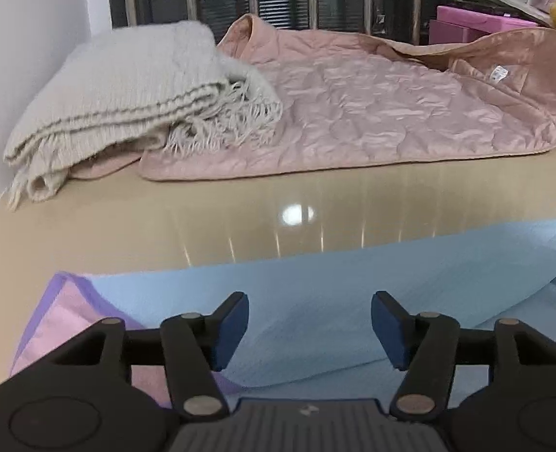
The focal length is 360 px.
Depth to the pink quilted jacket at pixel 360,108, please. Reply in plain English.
Looks like 44.7cm.

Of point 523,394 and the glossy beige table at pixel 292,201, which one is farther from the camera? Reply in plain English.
The glossy beige table at pixel 292,201 sits farther back.

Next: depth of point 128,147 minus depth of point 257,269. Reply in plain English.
Roughly 14.9cm.

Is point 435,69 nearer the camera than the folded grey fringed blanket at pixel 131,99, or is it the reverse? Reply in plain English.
Pretty sure it's the folded grey fringed blanket at pixel 131,99.

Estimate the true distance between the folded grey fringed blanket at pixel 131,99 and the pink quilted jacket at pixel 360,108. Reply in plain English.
It's about 28.1cm.

